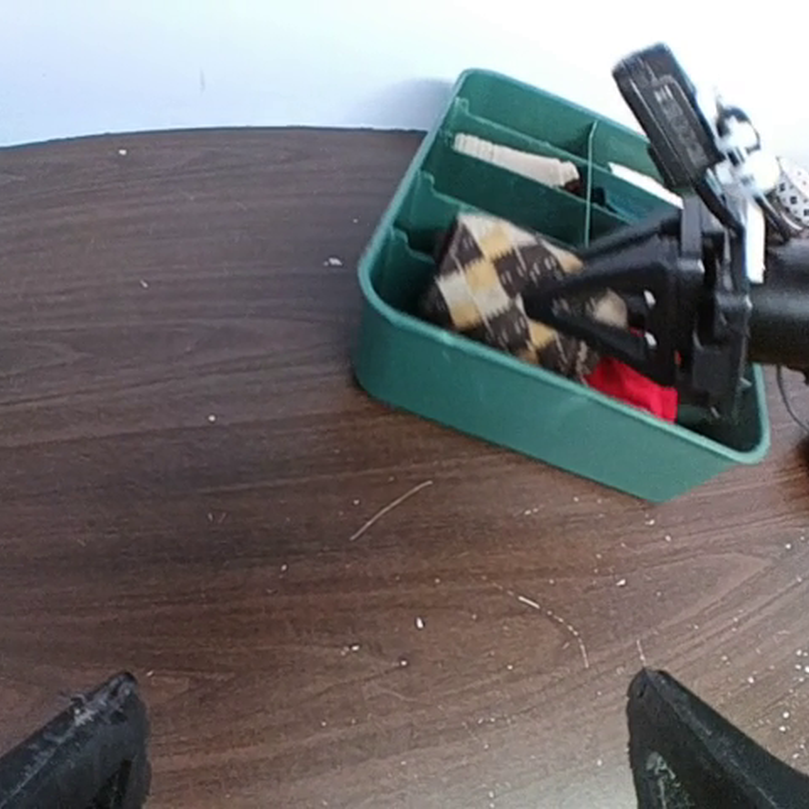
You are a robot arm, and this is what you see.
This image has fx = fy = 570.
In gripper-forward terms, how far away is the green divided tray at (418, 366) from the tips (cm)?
20.3

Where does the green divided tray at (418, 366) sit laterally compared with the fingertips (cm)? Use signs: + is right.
1.4

